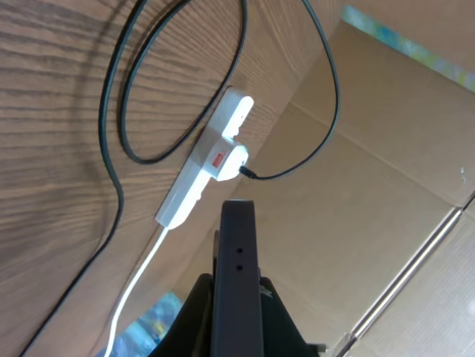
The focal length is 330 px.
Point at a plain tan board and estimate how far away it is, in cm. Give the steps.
Location: (415, 118)
Edges: (380, 157), (431, 70)
Apparent size = sqrt((431 - 380)^2 + (157 - 70)^2) = 101 px
Actual size: about 20.4 cm
Depth = focal length * actual size / apparent size = 330 * 20.4 / 101 = 66.7 cm
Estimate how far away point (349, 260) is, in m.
0.767
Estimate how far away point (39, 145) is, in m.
0.200
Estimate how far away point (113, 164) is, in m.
0.284
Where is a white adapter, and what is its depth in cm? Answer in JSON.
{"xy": [217, 158], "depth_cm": 40.1}
